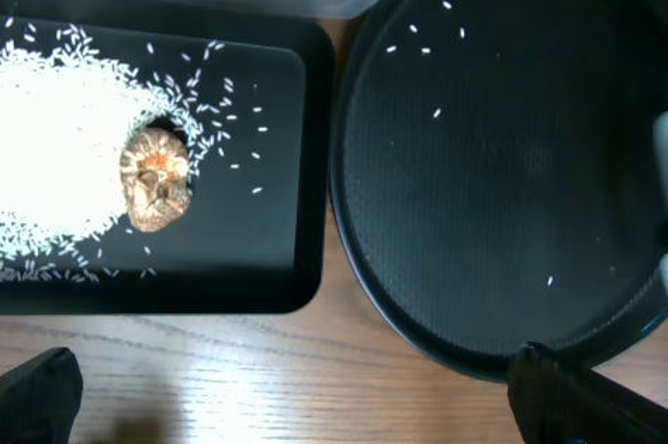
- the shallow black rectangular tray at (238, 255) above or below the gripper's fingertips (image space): above
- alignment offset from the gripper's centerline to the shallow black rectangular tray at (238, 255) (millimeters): left: 41 and down: 100
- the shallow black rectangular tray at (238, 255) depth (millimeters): 323
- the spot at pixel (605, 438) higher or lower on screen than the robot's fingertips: lower
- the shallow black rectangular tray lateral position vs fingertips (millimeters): left: 41
